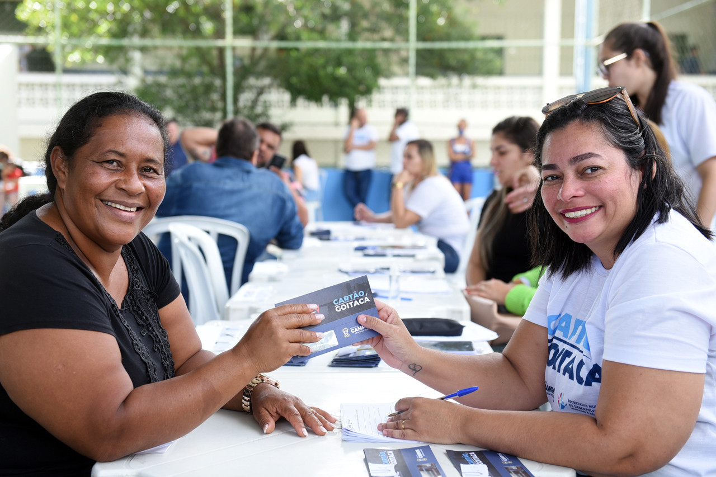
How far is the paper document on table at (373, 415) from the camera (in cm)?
151.4
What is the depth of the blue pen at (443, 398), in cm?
156.2
